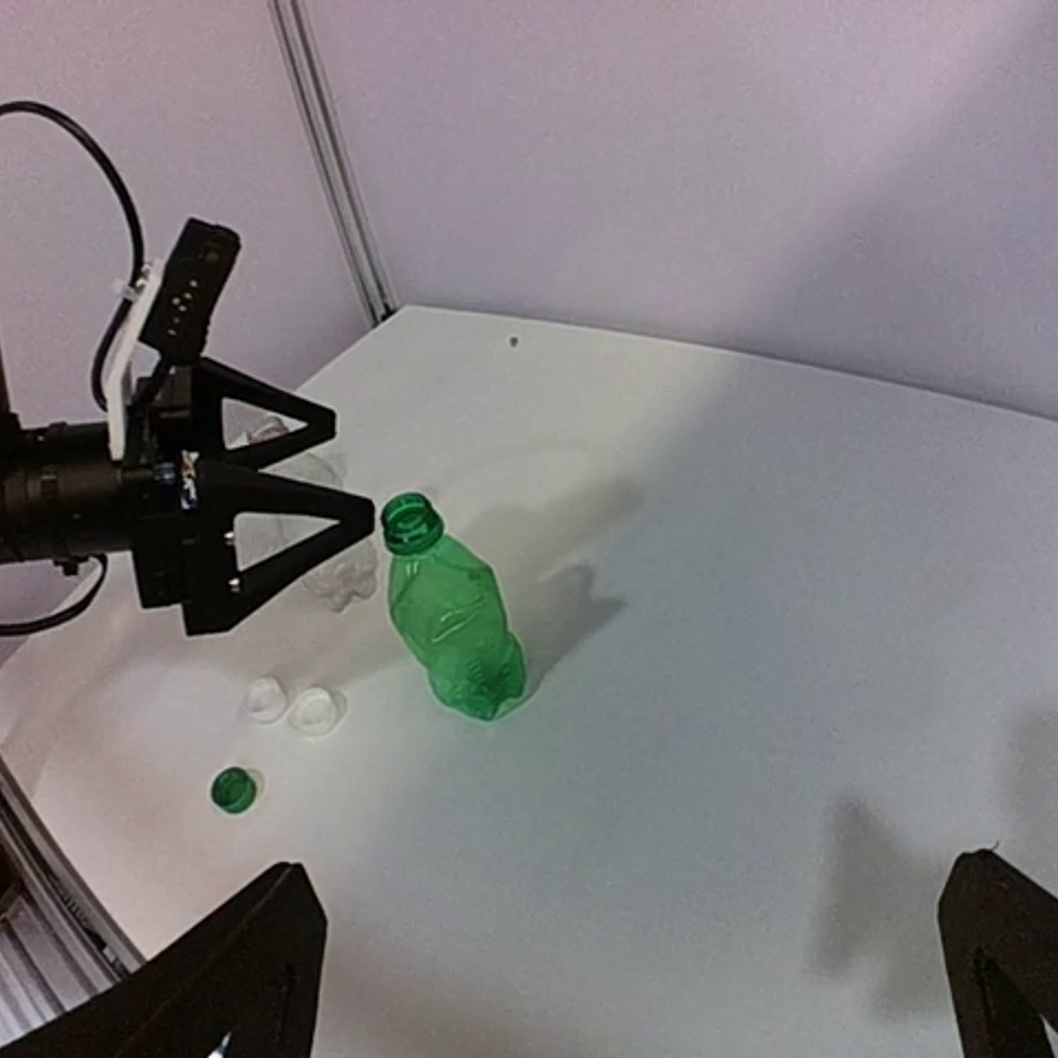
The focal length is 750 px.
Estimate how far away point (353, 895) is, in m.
0.375
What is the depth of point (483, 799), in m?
0.413
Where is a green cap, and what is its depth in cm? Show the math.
Pixel: (411, 523)
Edge pixels: (412, 494), (412, 554)
Span in pixels = 554 − 494 = 60 px
True span ≈ 3.0 cm
Depth = focal length × true span ÷ span in pixels = 750 × 3.0 ÷ 60 = 37.5 cm
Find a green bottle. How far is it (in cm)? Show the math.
Pixel: (446, 600)
Edge pixels: (398, 631), (497, 582)
Span in pixels = √((497 − 398)² + (631 − 582)²) = 110 px
True span ≈ 6.1 cm
Depth = focal length × true span ÷ span in pixels = 750 × 6.1 ÷ 110 = 41.6 cm
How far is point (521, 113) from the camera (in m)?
0.659
